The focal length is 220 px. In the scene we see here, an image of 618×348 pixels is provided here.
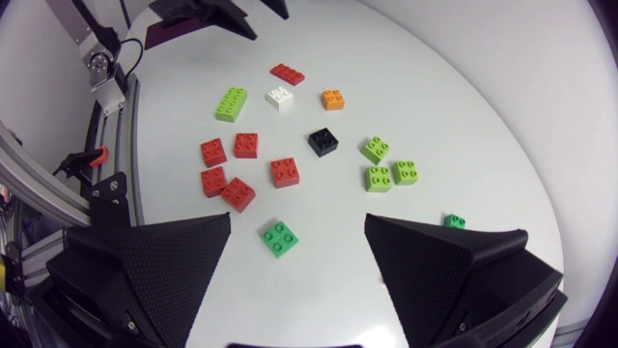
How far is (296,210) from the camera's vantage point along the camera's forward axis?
0.902ft

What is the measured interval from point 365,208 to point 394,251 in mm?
210

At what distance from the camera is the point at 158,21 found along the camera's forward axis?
0.595 meters

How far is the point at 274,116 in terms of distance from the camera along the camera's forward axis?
353 mm

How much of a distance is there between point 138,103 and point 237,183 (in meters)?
0.310

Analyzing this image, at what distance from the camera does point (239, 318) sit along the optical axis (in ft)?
0.652

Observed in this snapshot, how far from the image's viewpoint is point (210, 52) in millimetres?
453

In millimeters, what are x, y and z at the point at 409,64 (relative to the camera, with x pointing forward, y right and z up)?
(495, 292, 263)

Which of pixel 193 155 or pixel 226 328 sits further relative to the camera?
pixel 193 155

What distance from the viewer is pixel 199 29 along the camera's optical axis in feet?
1.736

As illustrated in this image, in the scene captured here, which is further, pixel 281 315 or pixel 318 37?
pixel 318 37

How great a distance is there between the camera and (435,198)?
0.975ft

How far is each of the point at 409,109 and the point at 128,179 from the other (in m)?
0.504

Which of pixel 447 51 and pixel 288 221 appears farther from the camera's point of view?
pixel 447 51

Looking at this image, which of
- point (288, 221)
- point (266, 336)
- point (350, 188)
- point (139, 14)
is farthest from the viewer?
point (139, 14)

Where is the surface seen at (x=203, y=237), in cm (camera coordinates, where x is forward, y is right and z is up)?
(8.3, -4.1, -3.2)

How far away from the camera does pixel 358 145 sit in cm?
33.6

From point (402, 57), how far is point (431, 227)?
1.938 ft

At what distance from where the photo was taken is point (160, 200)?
0.262 meters

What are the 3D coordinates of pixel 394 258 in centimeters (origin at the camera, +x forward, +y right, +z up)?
(7.9, 3.9, -4.0)

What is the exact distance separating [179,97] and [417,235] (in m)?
0.437

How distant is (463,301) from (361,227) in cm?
23.8

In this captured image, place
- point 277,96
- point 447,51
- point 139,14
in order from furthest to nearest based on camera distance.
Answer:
point 139,14 → point 447,51 → point 277,96
